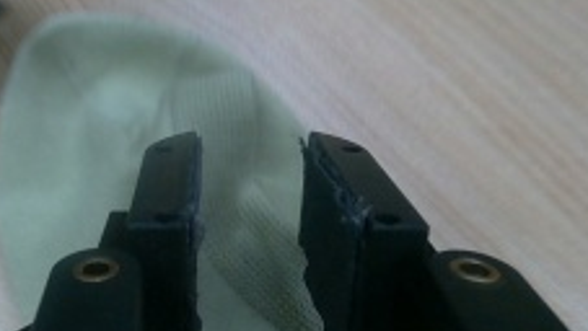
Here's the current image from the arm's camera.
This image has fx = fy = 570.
Q1. ok so point column 34, row 208 and point column 234, row 9, which one is further away from the camera in this shot
A1. Point column 234, row 9.

Q2. How much farther off is point column 312, row 60 than point column 384, row 231? A rough figure will do.
A2. Roughly 8 cm.

Q3. Out of point column 317, row 156 and the sock located at column 102, row 130, which one is the farther away?
A3. The sock located at column 102, row 130.

Q4. How far is point column 384, row 231 from point column 34, row 208? A rough figure will do.
A4. Roughly 7 cm.

Q5. what's the real distance point column 234, row 9 to the sock located at column 102, row 130
A rough figure will do.
A5. Roughly 6 cm.

